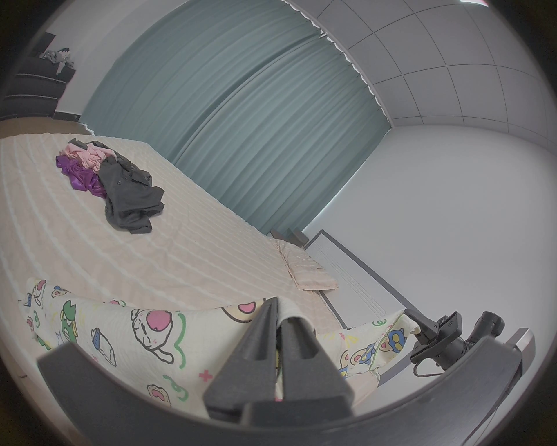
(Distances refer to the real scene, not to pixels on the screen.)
I want to know how far point 235,294 is from point 356,237. 124 cm
I want to know how far point 408,199 is from point 346,159. 98 cm
I want to know how far point 386,193 is from point 344,225. 57 cm
Along the viewing direction, how far away is point 408,199? 111 cm
Which has the lower depth value, point 346,159 or point 344,225? point 344,225
What's the range from the camera to point 235,294? 50 cm
